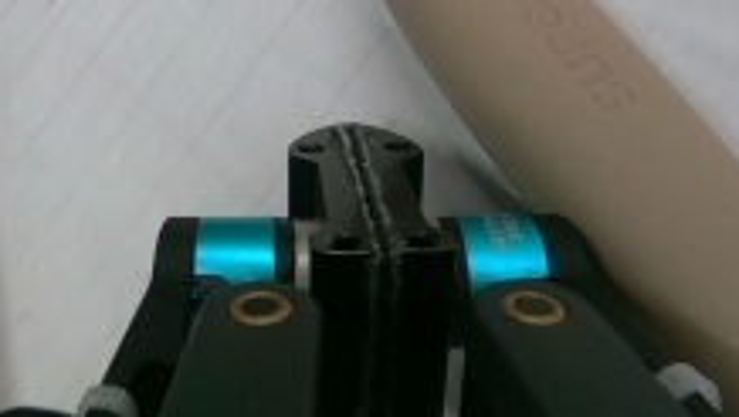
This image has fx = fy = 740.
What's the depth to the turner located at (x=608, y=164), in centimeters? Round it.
8 cm
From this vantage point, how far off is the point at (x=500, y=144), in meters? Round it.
0.09 m
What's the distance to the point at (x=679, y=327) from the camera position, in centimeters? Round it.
8 cm
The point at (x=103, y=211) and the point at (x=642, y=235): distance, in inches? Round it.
4 in
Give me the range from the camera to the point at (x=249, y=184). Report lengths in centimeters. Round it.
13 cm
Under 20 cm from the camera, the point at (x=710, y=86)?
yes
